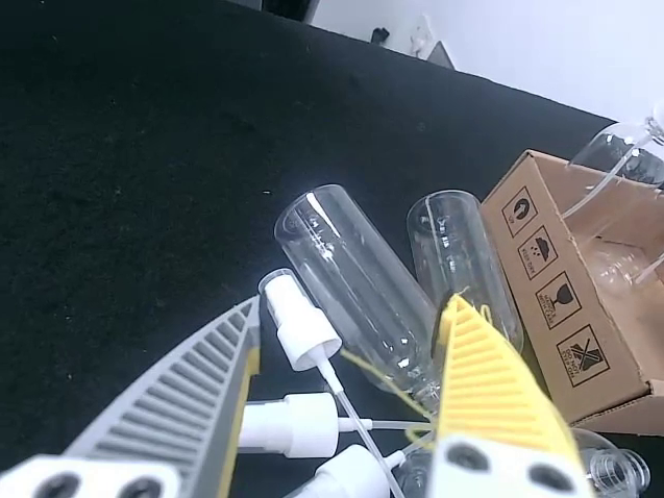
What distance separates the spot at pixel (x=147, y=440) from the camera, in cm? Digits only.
8.8
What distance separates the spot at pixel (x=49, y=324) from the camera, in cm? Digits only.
17.4
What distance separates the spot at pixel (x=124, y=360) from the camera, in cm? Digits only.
17.6
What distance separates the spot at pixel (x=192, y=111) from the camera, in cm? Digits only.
27.1
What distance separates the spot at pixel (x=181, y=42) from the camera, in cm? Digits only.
30.7
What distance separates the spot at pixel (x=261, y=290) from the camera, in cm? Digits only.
21.3
